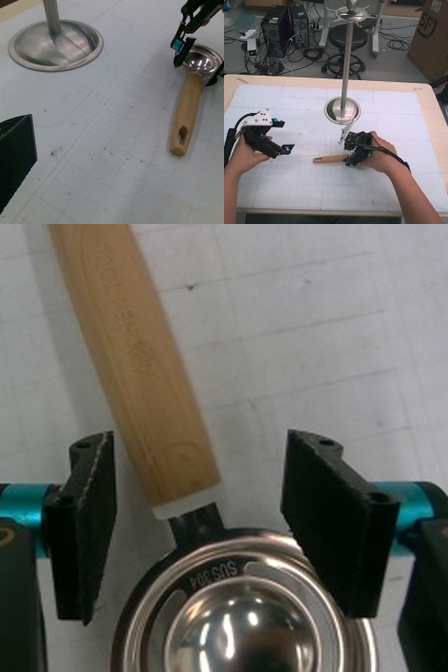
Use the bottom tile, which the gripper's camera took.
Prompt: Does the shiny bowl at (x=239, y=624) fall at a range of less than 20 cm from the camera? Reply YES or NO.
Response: YES

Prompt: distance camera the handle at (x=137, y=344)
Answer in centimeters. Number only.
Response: 10.2

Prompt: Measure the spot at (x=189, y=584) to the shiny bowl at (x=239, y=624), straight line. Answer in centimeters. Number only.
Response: 1.8

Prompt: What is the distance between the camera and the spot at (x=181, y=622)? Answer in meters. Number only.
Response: 0.108

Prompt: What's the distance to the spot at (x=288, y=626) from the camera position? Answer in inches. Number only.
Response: 4.5

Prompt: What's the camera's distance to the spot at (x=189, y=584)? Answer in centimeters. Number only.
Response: 10.8

